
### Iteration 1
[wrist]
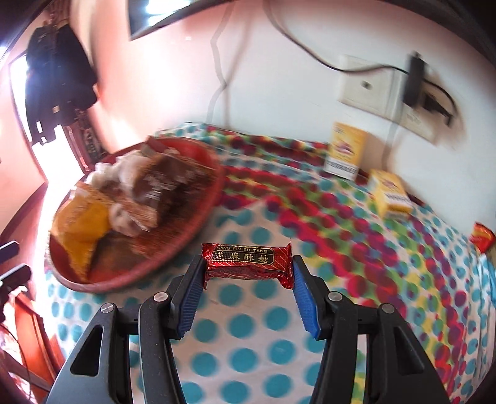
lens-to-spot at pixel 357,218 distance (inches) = 9.1

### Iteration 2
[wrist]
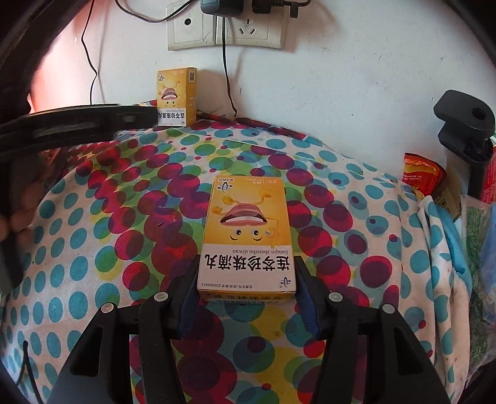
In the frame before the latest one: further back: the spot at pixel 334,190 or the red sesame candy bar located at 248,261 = spot at pixel 334,190
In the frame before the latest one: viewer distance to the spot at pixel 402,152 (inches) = 8.8
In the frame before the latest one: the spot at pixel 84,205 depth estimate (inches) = 7.5
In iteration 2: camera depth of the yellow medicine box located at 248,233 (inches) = 4.2
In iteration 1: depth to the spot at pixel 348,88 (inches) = 8.6
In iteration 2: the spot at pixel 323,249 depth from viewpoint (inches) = 5.3
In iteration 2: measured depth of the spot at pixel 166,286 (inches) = 4.5
